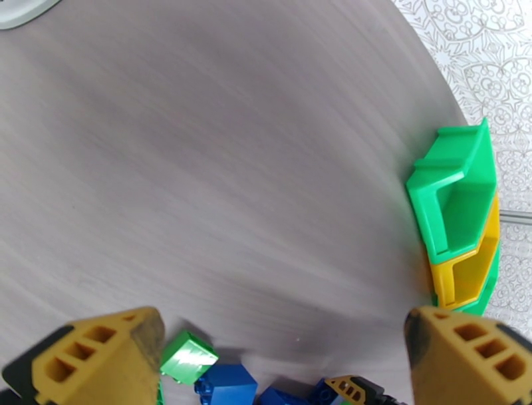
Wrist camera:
Along the line the hand is pointing, how far ahead of the fingertips does the blue brick near [226, 384] lie? In inches, please. Leave out the unit. Answer: 1.0
Along the line the hand is pointing, how far ahead of the fingertips does the smaller green brick near [187, 358] lie? In inches, please. Leave out the unit. Answer: 1.4
Along the line the hand is pointing, how far ahead of the fingertips does the yellow bin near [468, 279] lie? In inches, please. Leave out the unit. Answer: 7.6
If I want the jaws centered on the smaller green brick near [187, 358] vertically in the wrist view, how far up or down do I go? In inches, please. Leave out the unit. Positive means down. Answer: 3.9
What two moves in the plane normal to the approach direction would put the TCP in line with the blue brick near [226, 384]? In inches, please. Leave out the unit. Positive means right and down. Answer: [-1.6, 4.7]
